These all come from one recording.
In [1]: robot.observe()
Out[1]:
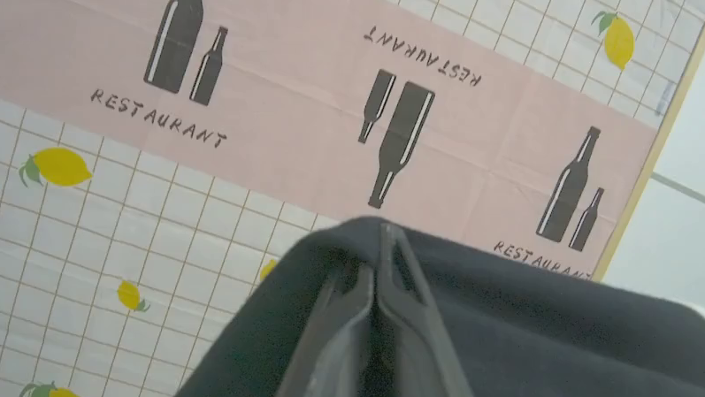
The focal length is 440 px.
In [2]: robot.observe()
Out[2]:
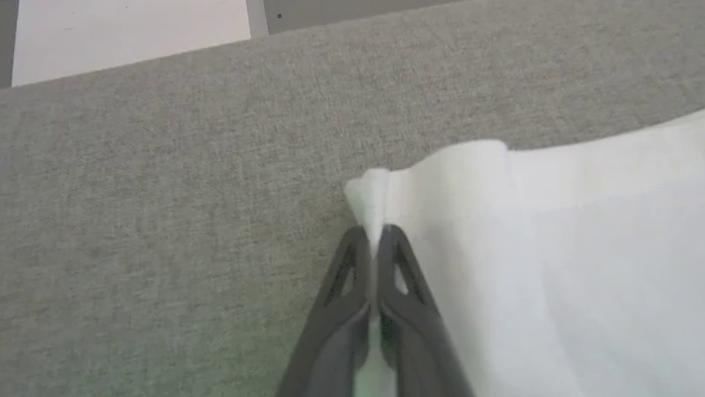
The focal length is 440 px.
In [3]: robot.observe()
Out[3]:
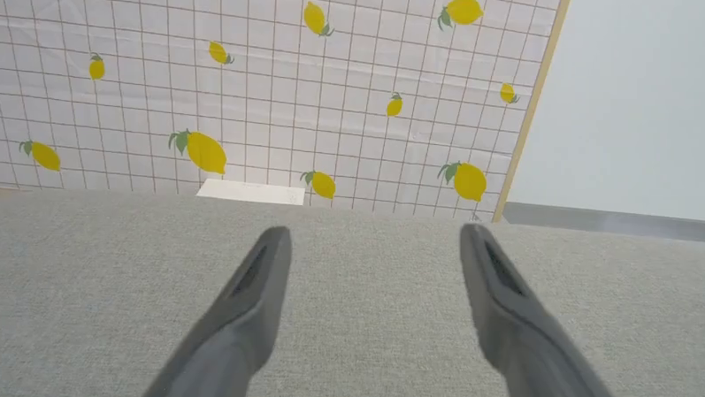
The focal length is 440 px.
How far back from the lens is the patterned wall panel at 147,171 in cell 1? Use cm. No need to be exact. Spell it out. sixty-one centimetres
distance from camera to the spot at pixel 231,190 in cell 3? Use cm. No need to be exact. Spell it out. ninety-five centimetres
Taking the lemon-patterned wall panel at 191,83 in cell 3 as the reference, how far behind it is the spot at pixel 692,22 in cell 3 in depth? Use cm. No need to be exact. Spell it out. sixteen centimetres
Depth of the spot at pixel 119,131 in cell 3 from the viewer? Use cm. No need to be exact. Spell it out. ninety-three centimetres
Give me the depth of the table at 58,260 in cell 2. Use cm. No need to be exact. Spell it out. twelve centimetres
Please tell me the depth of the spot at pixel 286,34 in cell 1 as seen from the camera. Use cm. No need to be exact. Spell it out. sixty centimetres
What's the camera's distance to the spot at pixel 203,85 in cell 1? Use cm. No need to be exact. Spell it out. sixty centimetres
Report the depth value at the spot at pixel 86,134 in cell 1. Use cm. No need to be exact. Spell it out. sixty centimetres
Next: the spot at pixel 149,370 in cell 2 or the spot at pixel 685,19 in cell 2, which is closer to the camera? the spot at pixel 149,370 in cell 2
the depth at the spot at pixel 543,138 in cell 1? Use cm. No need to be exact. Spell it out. sixty-four centimetres
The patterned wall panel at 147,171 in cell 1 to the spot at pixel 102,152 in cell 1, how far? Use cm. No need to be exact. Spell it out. seven centimetres
